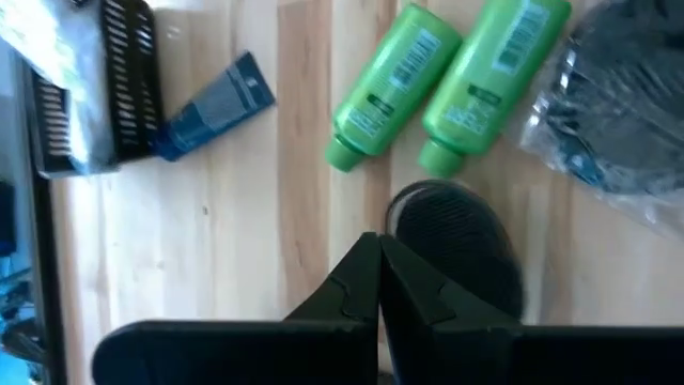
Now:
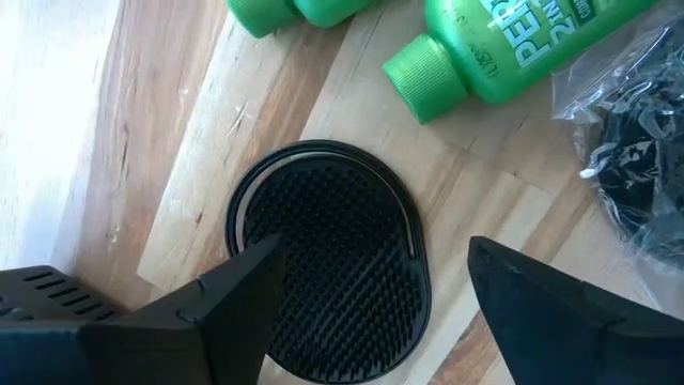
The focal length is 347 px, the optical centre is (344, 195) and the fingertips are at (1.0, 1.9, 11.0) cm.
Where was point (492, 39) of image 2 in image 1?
[459, 130]
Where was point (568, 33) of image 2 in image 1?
[492, 112]
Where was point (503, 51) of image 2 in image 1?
[467, 133]
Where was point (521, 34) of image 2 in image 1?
[470, 123]
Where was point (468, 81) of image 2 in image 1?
[459, 151]
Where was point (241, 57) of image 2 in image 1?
[343, 183]
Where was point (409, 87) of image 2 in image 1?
[432, 166]
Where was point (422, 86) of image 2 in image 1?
[438, 163]
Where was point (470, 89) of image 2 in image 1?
[463, 153]
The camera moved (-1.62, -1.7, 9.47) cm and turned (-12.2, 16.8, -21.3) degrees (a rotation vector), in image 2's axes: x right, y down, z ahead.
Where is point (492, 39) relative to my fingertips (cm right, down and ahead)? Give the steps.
Same point in image 1: (459, 130)
Lens distortion: small
With the camera's turn undone = (459, 130) rotated by (12.2, -16.8, 21.3) degrees = (387, 86)
Shift in x = 387 − 492 = -105 px
Pixels from centre = 387 − 344 = 43 px
Depth = (focal length × move right − pixels from centre × move ahead) / shift = (347 × (-1.62) − 43 × 9.47) / (-105) = (-562.14 − 407.21) / (-105) = -969.35 / (-105) = 9.2 cm
Right of the camera = (x − centre x) × depth / focal length = (492 − 344) × 9.2 / 347 = 3.9 cm
Down from the camera = (y − centre y) × depth / focal length = (39 − 195) × 9.2 / 347 = -4.1 cm
Offset = (right, down, depth) − fingertips = (3.9, -4.1, 9.2) − (1.0, 1.9, 11.0) = (2.9, -6.0, -1.8) cm
Would the fingertips close on that exact spot? no
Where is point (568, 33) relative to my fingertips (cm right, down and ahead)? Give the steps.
Same point in image 1: (492, 112)
Lens distortion: small
With the camera's turn undone = (492, 112) rotated by (12.2, -16.8, 21.3) degrees = (421, 82)
Shift in x = 421 − 568 = -147 px
Pixels from centre = 421 − 344 = 77 px
Depth = (focal length × move right − pixels from centre × move ahead) / shift = (347 × (-1.62) − 77 × 9.47) / (-147) = (-562.14 − 729.19) / (-147) = -1291.33 / (-147) = 8.8 cm
Right of the camera = (x − centre x) × depth / focal length = (568 − 344) × 8.8 / 347 = 5.7 cm
Down from the camera = (y − centre y) × depth / focal length = (33 − 195) × 8.8 / 347 = -4.1 cm
Offset = (right, down, depth) − fingertips = (5.7, -4.1, 8.8) − (1.0, 1.9, 11.0) = (4.7, -6.0, -2.2) cm
Would the fingertips close on that exact spot? no
